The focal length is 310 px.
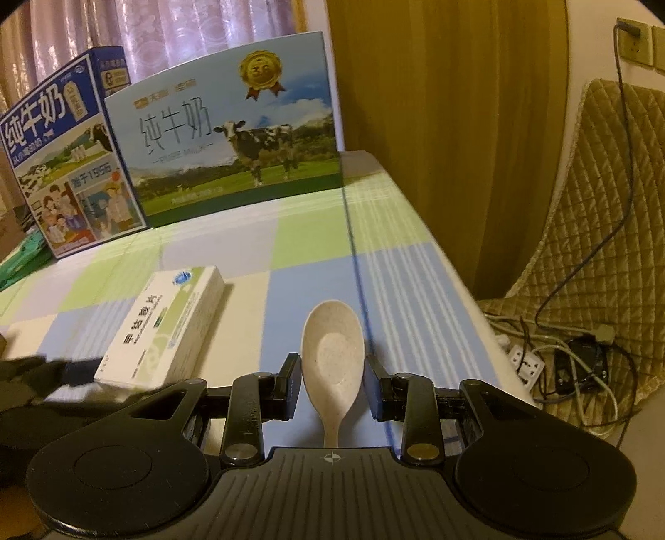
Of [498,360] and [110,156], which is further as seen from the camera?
[110,156]

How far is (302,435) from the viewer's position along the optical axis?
0.532ft

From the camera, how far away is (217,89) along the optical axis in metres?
0.281

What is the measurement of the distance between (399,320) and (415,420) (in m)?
0.148

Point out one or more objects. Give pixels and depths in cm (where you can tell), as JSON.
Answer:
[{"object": "medicine box", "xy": [166, 327], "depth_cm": 20.3}, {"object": "quilted cushion", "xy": [602, 187]}, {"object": "beige spoon", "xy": [332, 349], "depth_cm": 14.7}, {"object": "power strip", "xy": [528, 366], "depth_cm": 47.4}]

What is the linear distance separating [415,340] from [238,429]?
0.157 m

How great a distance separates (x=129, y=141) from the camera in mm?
299

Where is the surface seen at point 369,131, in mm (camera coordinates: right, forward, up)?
(63, 474, 261)

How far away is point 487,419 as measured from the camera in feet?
0.210

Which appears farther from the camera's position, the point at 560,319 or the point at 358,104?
the point at 560,319

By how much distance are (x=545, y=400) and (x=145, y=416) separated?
0.601 m

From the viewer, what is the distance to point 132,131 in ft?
0.958

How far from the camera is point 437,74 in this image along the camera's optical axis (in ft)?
1.354

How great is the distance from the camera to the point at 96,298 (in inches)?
11.25

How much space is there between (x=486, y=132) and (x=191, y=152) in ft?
1.682

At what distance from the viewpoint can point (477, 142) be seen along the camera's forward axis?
0.503 meters

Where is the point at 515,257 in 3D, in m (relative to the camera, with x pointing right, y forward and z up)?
(0.480, 0.712, 0.077)

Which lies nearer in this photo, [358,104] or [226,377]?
[226,377]
